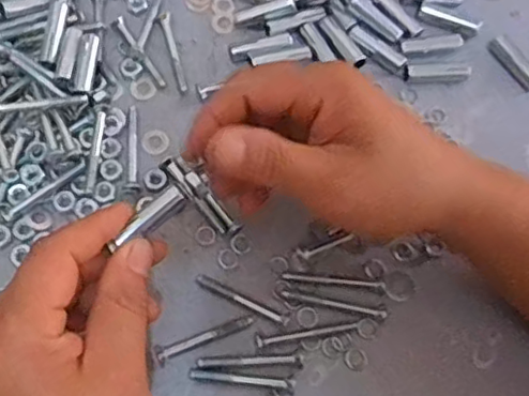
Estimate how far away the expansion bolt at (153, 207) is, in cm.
30.8
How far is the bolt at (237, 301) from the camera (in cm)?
36.2
